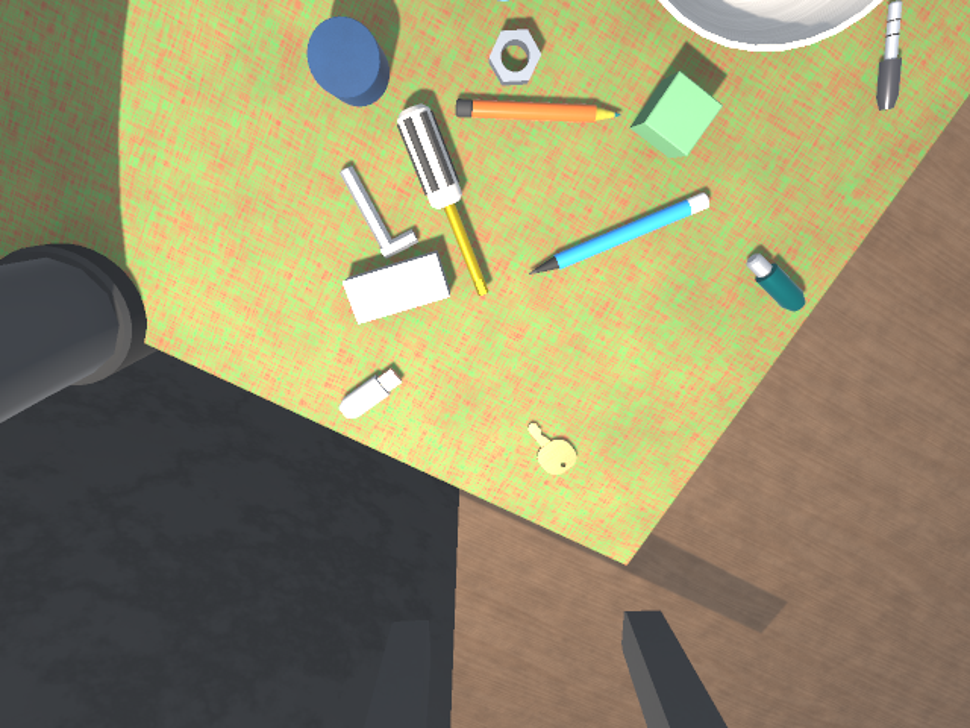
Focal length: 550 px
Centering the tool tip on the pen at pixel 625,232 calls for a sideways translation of 0.090 m to the right.
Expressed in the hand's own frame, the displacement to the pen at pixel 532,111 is 0.030 m to the right, 0.122 m up and 0.266 m forward.
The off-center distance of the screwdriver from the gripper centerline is 0.027 m to the left.
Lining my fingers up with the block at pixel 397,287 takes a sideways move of 0.053 m to the left.
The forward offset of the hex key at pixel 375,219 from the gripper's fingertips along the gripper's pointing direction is 0.268 m.
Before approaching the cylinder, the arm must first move 0.071 m to the left and 0.143 m up.
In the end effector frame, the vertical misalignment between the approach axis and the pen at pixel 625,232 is 0.052 m up.
